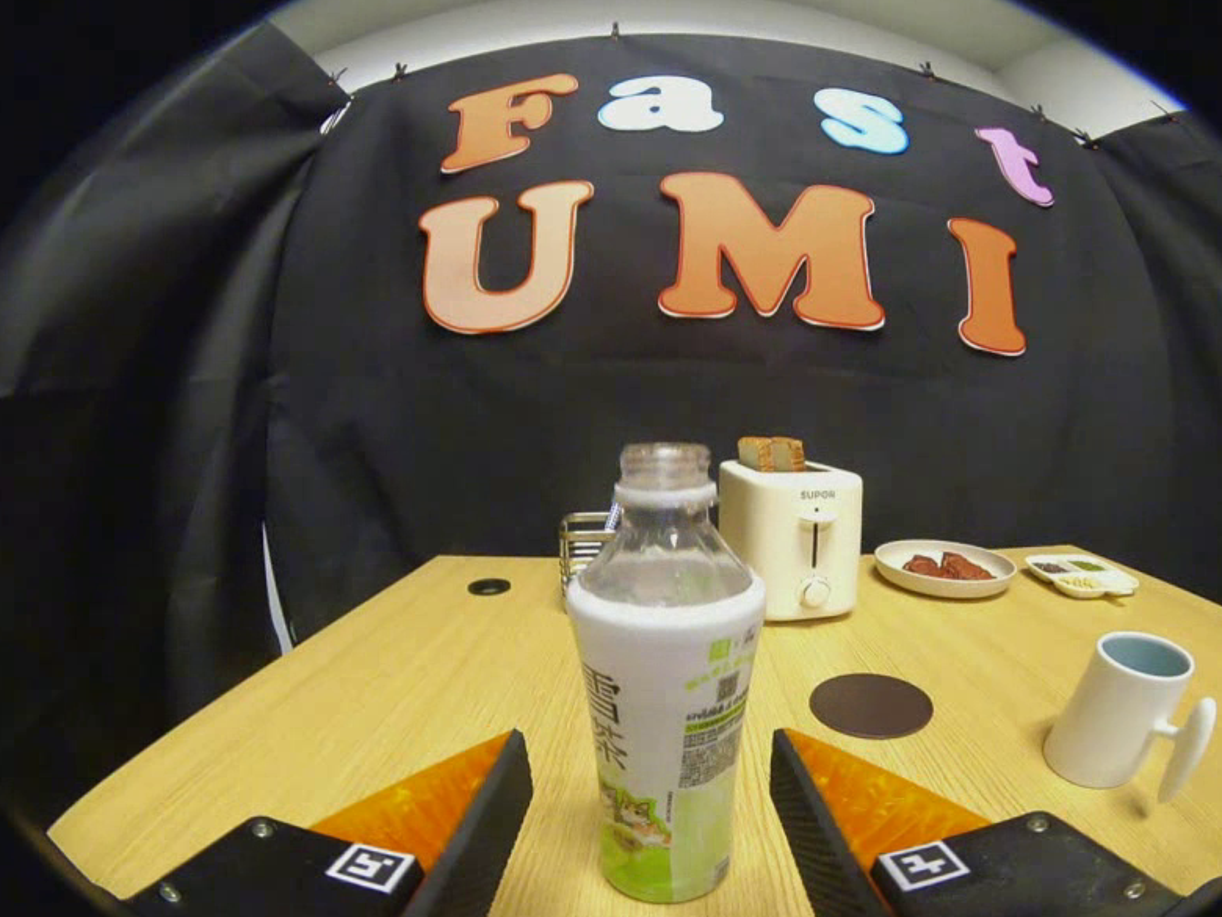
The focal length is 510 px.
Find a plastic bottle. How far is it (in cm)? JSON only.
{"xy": [665, 598], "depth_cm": 12.9}
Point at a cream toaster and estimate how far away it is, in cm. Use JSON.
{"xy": [790, 511], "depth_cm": 46.5}
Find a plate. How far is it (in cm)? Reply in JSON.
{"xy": [964, 590], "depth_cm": 49.7}
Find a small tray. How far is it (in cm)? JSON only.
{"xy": [1075, 574], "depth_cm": 51.5}
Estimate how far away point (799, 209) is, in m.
0.635
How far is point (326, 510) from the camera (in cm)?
72.3
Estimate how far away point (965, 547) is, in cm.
63.3
